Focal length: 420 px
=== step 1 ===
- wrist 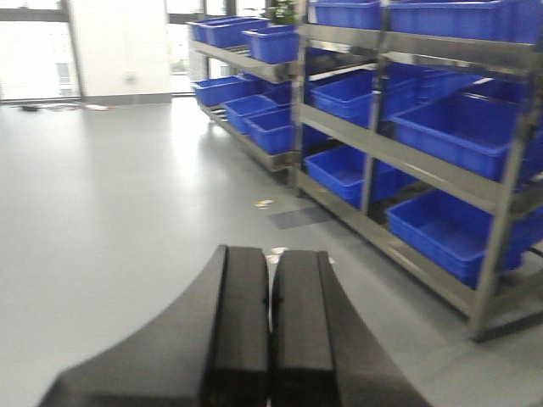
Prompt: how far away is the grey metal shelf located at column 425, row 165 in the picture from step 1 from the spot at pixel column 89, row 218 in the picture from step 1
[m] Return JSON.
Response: {"answer_m": 1.61}

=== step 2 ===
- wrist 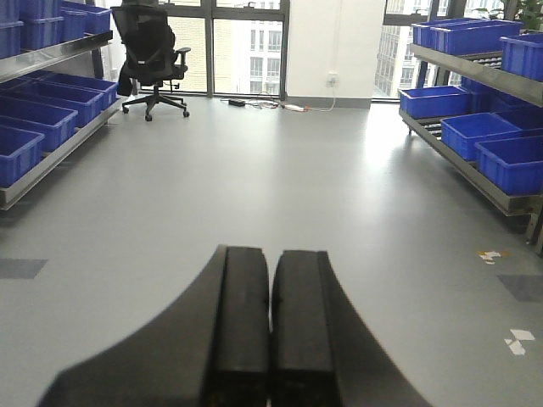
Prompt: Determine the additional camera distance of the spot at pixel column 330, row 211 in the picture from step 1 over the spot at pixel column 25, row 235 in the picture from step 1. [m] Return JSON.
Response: {"answer_m": 0.30}

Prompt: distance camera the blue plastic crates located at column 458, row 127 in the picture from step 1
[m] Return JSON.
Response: {"answer_m": 1.69}

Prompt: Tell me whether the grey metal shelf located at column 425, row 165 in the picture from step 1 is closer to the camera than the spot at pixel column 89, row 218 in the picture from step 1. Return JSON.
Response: {"answer": true}

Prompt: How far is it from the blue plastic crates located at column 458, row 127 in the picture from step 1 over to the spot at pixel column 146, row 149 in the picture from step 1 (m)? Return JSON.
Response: {"answer_m": 2.19}

